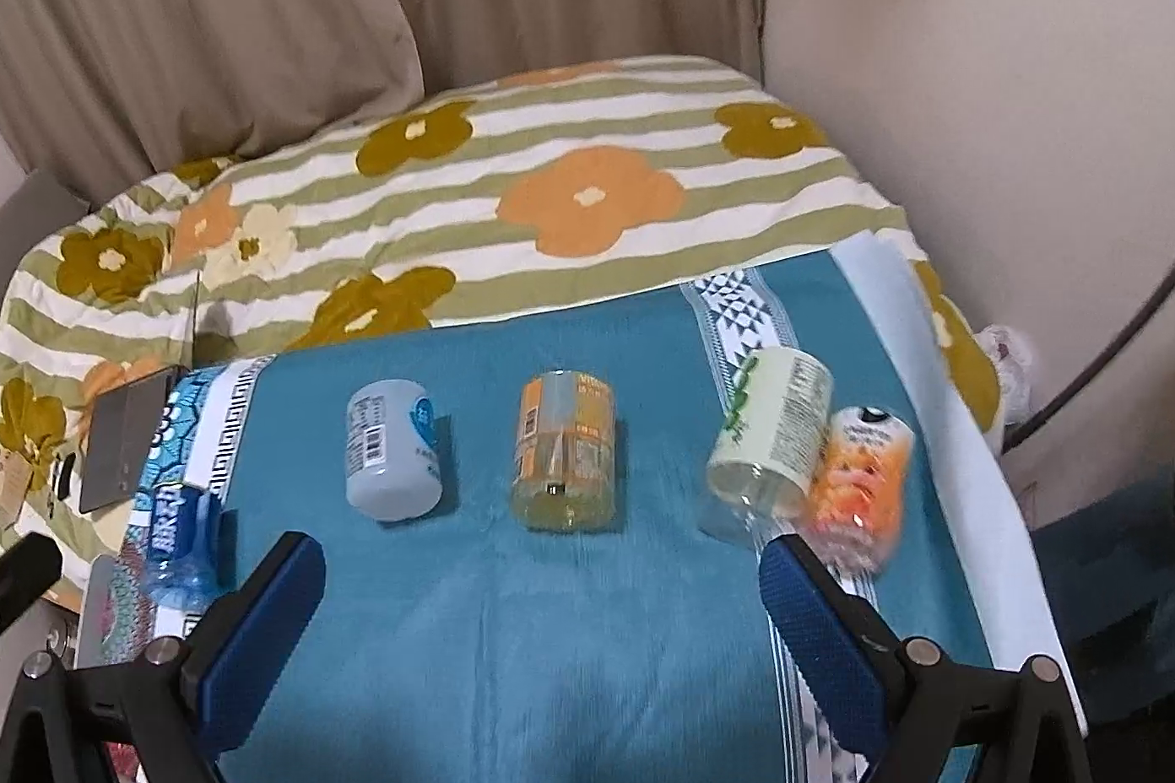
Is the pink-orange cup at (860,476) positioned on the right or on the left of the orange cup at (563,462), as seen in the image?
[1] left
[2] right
[2] right
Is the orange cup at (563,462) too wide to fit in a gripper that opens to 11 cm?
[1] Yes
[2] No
[2] No
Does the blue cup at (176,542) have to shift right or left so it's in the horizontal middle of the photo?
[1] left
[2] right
[2] right
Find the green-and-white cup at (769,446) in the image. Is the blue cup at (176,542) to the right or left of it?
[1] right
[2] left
[2] left
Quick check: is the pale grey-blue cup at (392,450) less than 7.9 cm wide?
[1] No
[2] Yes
[2] Yes
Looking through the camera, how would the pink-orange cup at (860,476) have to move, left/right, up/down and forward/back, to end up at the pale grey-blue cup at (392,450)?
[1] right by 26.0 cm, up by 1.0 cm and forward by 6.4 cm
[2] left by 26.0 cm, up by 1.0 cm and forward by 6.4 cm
[2] left by 26.0 cm, up by 1.0 cm and forward by 6.4 cm
